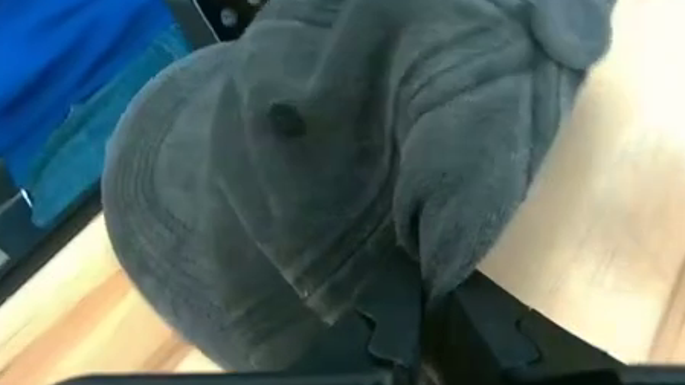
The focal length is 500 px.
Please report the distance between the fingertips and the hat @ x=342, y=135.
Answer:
Approx. 3.4 centimeters.
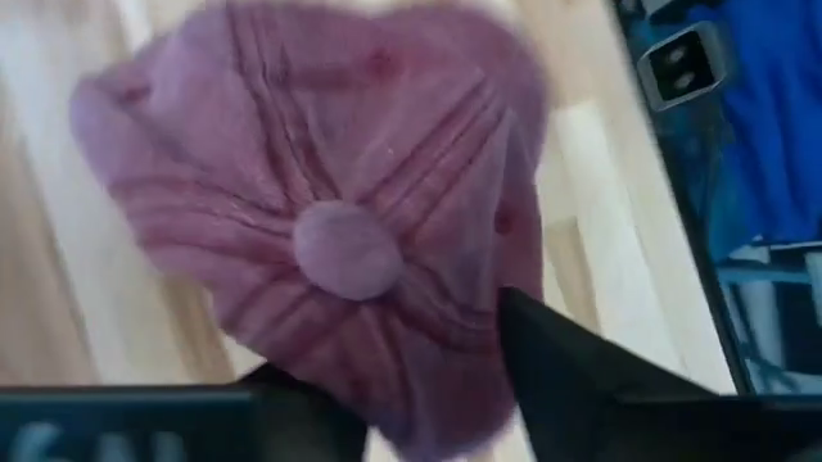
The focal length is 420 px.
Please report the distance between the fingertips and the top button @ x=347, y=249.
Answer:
Approx. 3.6 centimeters.
